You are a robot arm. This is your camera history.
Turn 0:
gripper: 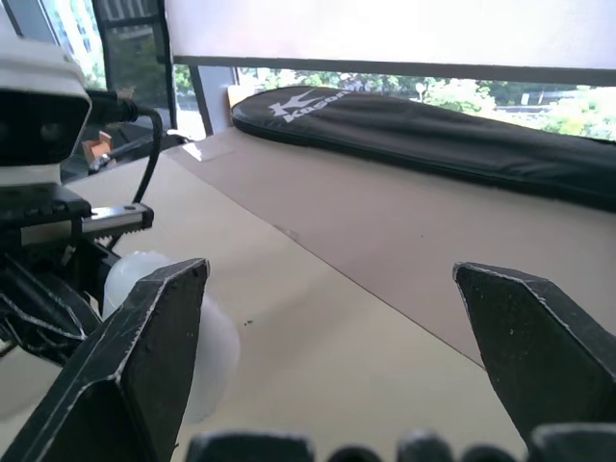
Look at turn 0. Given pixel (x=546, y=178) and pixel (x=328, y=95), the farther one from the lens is pixel (x=328, y=95).
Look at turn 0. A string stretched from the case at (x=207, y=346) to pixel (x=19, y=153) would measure 11 cm.
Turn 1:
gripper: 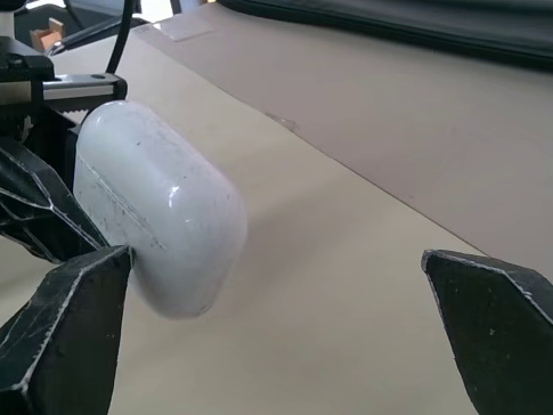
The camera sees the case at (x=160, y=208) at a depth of 9 cm.
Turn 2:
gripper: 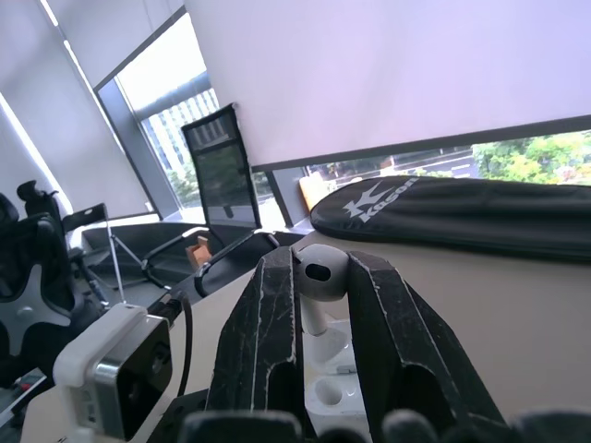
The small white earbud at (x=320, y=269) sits 10 cm from the camera.
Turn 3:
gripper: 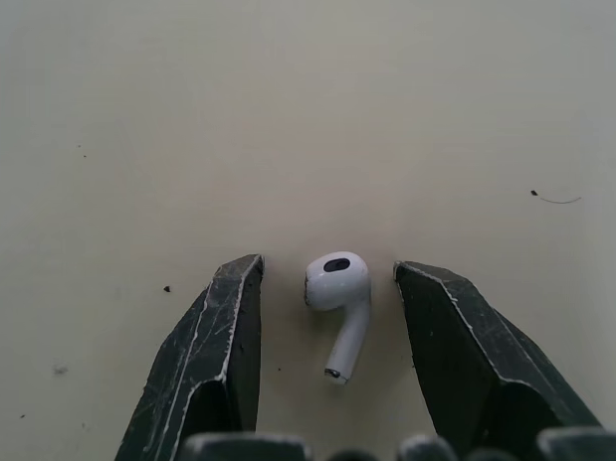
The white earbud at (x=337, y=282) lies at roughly 9 cm from the camera.
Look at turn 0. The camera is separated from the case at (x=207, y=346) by 11 cm.
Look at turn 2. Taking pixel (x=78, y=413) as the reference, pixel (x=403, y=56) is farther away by 67 cm.
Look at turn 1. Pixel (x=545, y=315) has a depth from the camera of 7 cm.
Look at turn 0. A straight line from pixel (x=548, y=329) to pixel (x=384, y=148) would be 42 cm long.
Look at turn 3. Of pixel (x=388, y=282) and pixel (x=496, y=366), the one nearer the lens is pixel (x=496, y=366).
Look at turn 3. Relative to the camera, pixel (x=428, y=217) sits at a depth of 11 cm.
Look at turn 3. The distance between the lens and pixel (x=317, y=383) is 10 cm.
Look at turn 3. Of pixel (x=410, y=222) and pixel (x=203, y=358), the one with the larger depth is pixel (x=410, y=222).
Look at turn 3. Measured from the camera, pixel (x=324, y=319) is 10 cm away.
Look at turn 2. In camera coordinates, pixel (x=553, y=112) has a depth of 65 cm.
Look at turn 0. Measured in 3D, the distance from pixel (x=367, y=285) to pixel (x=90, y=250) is 21 cm.
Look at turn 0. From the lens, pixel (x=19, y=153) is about 15 cm away.
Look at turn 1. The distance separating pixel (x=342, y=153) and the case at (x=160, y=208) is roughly 25 cm.
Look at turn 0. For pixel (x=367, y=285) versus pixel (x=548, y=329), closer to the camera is pixel (x=548, y=329).
